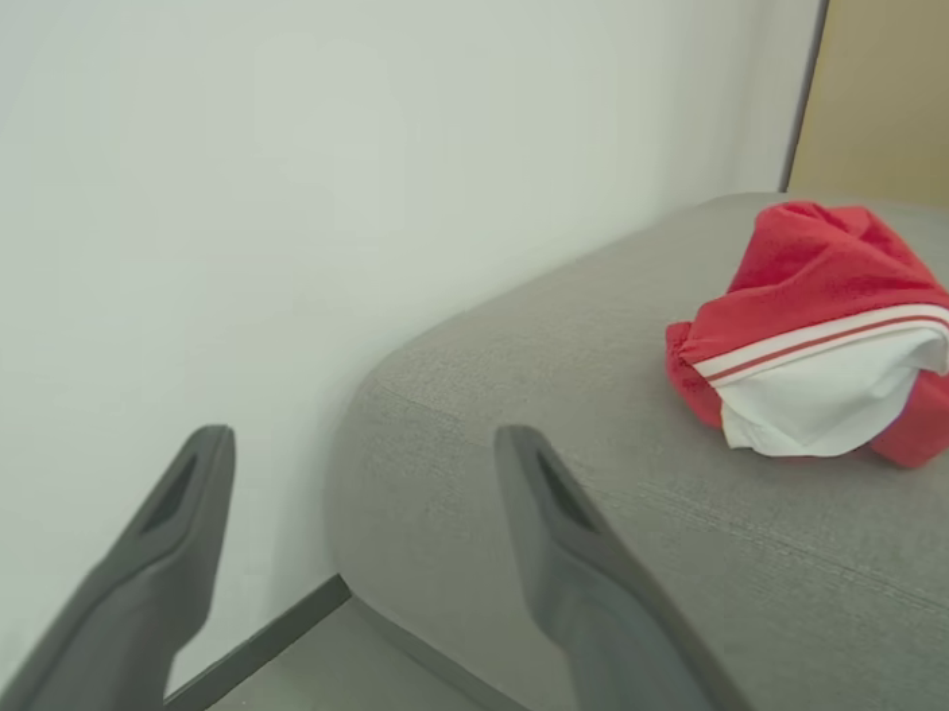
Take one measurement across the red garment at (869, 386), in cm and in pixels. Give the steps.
True size: about 15.0 cm
Endpoints: (737, 273), (943, 450)
Size in pixels = sqrt((943 - 737)^2 + (450 - 273)^2) = 272 px
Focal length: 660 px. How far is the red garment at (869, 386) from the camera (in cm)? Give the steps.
Depth = focal length * true size / size in pixels = 660 * 15.0 / 272 = 36.4 cm
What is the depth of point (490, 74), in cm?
66.5
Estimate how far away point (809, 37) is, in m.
1.430
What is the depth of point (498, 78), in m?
0.673
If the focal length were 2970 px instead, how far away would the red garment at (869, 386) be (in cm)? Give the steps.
Depth = focal length * true size / size in pixels = 2970 * 15.0 / 272 = 163.8 cm
